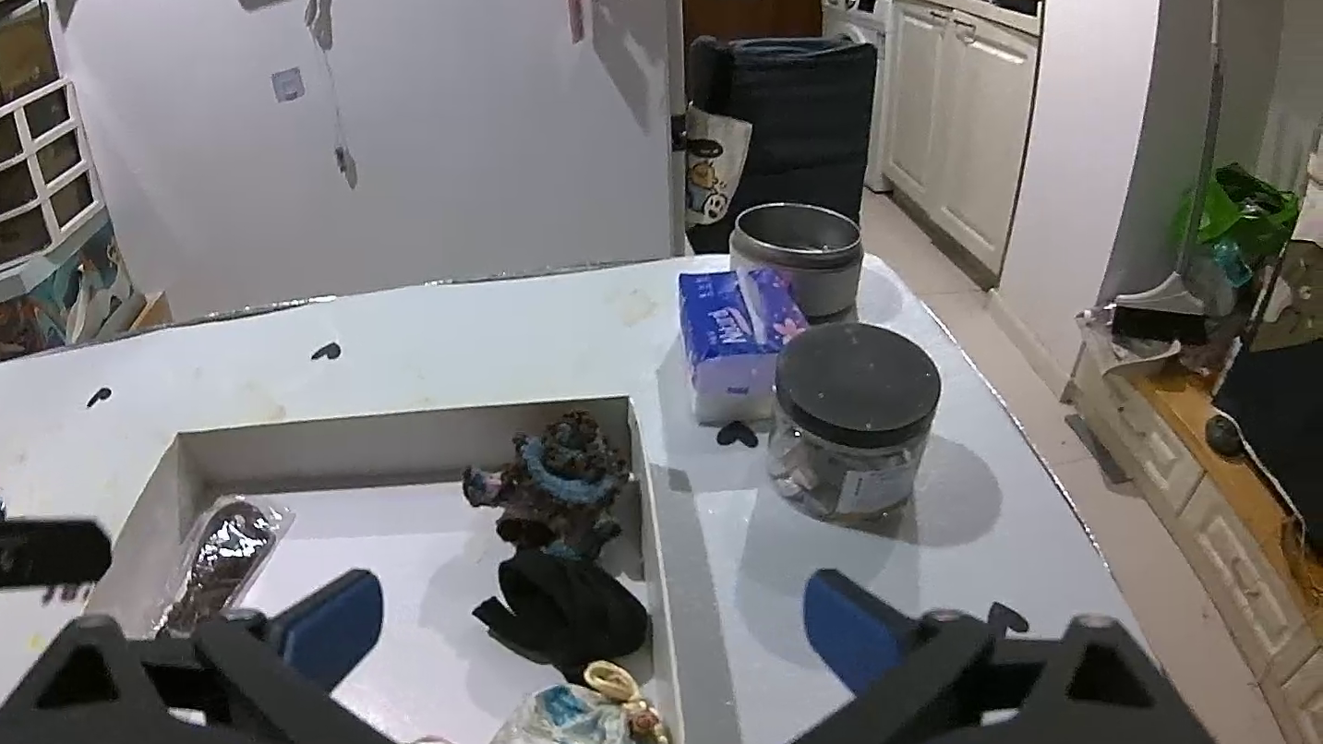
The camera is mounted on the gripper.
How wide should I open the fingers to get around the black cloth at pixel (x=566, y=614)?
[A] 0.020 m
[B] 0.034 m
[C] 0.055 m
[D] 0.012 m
[C] 0.055 m
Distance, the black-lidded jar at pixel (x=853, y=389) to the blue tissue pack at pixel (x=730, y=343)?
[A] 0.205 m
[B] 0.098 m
[B] 0.098 m
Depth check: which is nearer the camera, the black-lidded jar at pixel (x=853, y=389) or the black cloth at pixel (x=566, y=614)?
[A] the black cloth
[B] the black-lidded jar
[A] the black cloth
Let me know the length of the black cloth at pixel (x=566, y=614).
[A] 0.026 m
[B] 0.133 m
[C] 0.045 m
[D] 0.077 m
[D] 0.077 m
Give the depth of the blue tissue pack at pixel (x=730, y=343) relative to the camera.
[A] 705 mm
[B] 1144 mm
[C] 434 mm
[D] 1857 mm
[C] 434 mm
